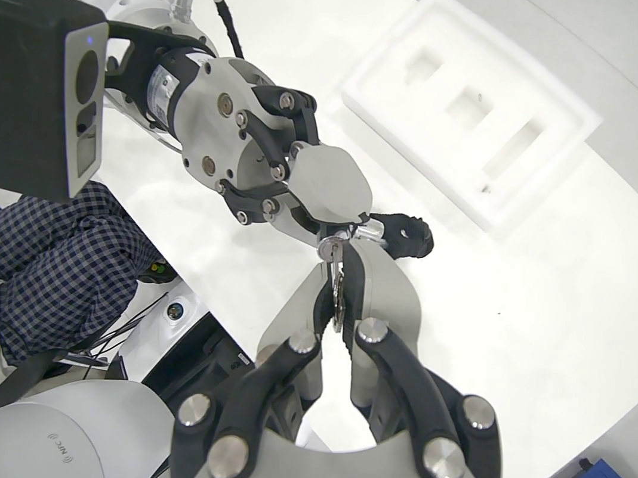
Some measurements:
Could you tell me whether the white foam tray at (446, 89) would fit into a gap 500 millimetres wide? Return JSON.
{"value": true}

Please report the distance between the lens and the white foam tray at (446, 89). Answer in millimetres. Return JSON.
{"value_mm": 392}

